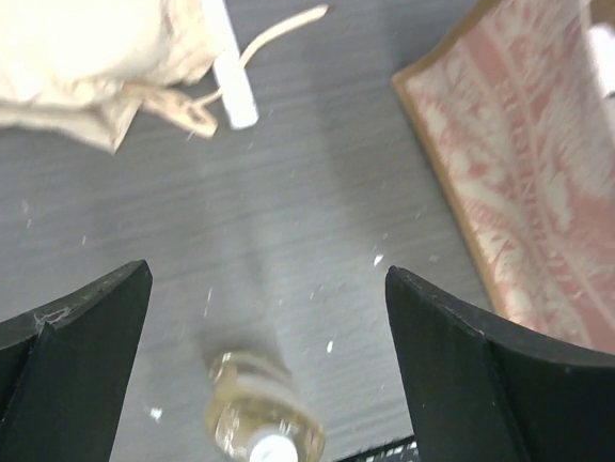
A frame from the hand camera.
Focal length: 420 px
[request] How far are the gripper fingertips from the cream round pump cap? Answer in a sentence.
[reply] The cream round pump cap is 16.2 cm away.
